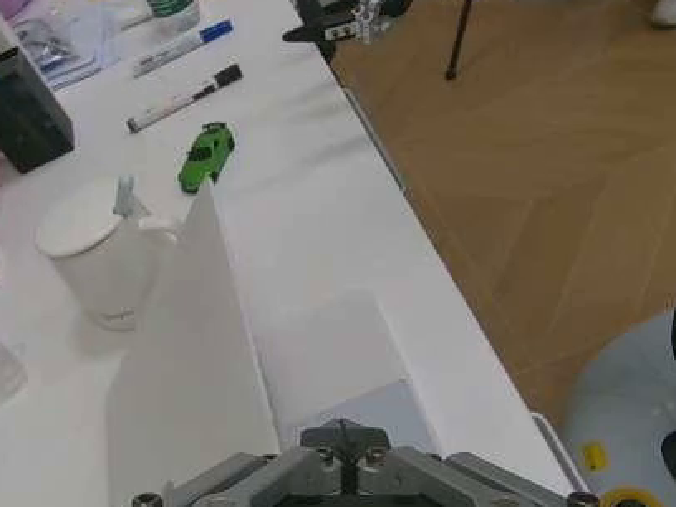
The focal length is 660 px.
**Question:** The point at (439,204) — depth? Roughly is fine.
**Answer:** about 5 feet

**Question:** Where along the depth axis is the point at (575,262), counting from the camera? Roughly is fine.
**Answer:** about 5 feet

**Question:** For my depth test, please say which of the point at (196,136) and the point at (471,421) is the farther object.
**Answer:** the point at (196,136)

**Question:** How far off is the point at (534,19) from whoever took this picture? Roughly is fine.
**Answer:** about 7 feet

